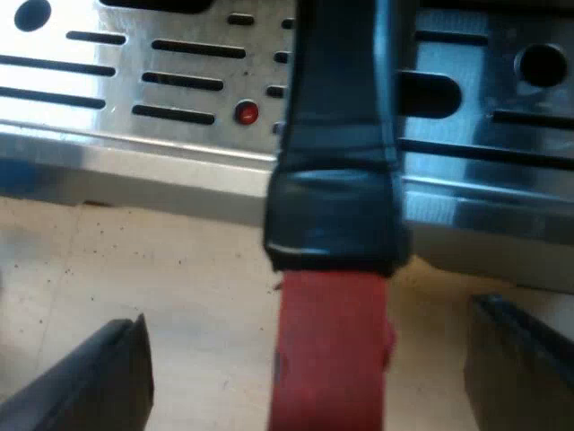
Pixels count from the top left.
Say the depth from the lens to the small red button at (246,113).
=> 23 centimeters
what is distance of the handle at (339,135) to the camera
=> 11 centimeters
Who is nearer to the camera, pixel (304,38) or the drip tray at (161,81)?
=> pixel (304,38)
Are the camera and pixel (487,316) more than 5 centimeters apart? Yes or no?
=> yes
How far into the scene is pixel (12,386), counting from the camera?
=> 26 centimeters
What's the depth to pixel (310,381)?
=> 9 centimeters
